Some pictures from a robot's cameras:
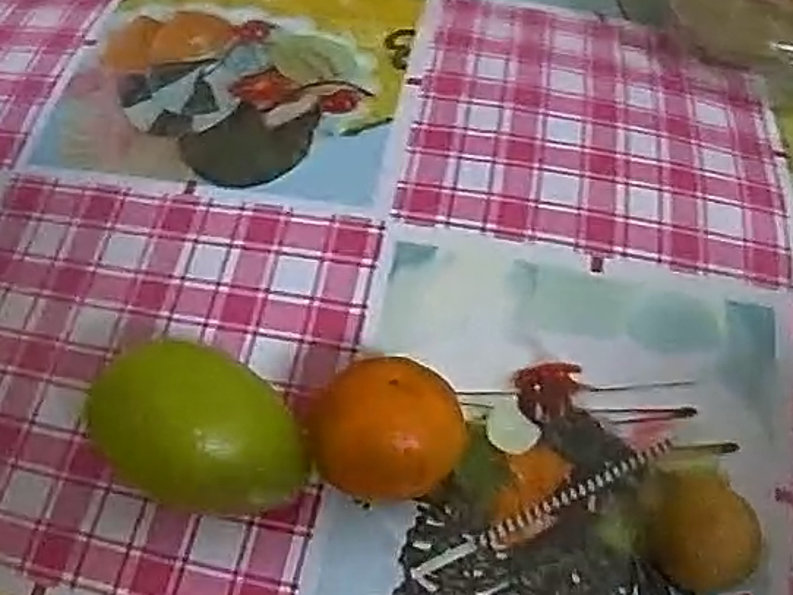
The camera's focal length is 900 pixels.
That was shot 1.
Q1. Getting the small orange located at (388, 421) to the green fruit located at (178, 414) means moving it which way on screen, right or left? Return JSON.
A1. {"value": "left"}

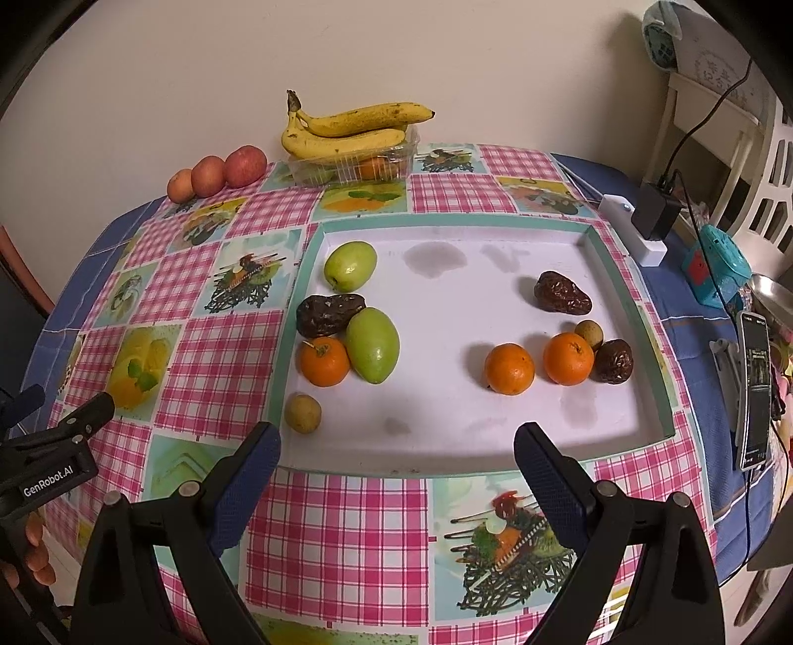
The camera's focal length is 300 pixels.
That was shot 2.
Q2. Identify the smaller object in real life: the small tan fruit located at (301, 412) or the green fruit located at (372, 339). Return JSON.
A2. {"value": "small tan fruit"}

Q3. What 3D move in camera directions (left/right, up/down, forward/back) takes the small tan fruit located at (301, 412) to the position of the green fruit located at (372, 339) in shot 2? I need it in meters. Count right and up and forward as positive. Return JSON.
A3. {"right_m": 0.047, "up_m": 0.049, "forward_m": 0.010}

